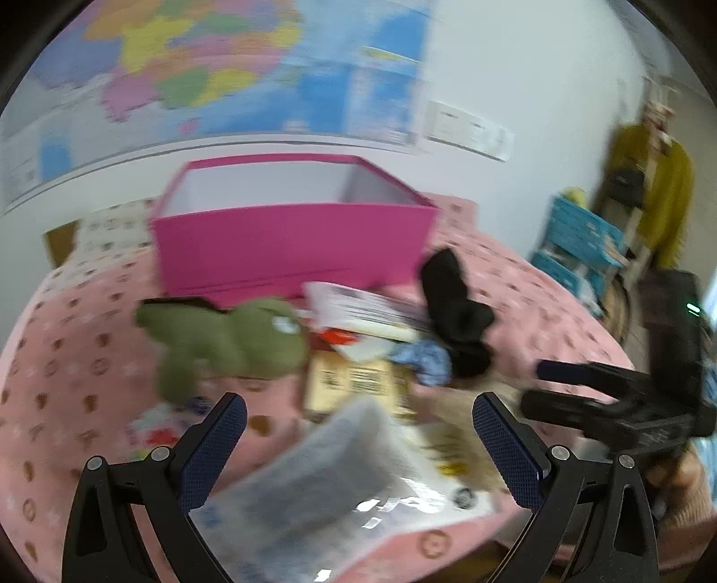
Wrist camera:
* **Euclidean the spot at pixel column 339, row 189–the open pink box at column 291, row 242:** 27.0 cm
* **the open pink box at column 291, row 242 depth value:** 23.3 cm
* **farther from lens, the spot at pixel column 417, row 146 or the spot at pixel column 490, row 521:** the spot at pixel column 417, row 146
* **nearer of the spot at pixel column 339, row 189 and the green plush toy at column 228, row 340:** the green plush toy at column 228, row 340
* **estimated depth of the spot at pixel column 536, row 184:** 63.9 cm
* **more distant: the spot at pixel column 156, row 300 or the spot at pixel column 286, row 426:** the spot at pixel column 286, row 426
